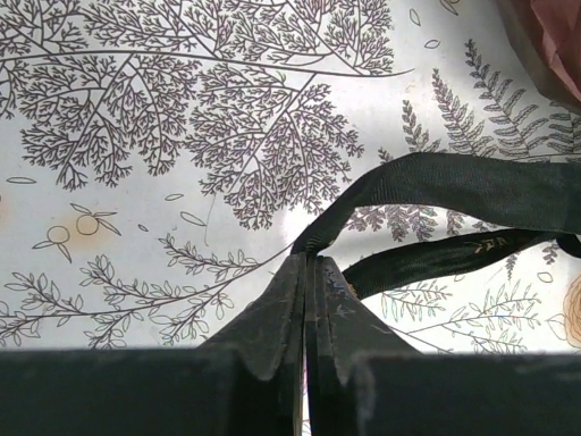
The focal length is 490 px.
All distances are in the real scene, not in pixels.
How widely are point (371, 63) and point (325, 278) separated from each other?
9.7cm

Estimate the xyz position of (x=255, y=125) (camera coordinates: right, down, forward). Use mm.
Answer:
(-12, -32, 170)

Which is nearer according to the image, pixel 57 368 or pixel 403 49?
pixel 57 368

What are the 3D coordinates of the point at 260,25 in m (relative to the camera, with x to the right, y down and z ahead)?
(-0.010, -0.066, 0.165)

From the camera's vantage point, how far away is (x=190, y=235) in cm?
16.9

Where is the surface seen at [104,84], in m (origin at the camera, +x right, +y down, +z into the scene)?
(-0.058, -0.042, 0.156)

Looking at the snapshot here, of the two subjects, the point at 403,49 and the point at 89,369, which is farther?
the point at 403,49

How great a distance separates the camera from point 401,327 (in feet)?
0.646

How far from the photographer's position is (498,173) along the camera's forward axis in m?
0.154

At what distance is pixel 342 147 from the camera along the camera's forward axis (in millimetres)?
179

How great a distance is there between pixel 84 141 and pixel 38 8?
0.134 ft

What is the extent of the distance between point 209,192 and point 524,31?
0.114 m

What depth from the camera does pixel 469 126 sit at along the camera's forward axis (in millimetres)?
192

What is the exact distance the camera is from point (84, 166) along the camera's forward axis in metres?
0.158

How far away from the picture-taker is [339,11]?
0.565ft

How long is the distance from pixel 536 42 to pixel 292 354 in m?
0.128

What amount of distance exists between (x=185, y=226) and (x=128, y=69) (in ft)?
0.176

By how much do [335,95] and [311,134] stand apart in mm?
17

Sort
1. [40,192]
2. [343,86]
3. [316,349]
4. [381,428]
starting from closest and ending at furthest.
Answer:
[381,428]
[316,349]
[40,192]
[343,86]

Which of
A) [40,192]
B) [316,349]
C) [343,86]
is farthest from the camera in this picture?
[343,86]

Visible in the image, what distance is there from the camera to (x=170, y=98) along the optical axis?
161mm

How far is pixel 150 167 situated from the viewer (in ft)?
0.534

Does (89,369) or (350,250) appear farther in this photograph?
(350,250)
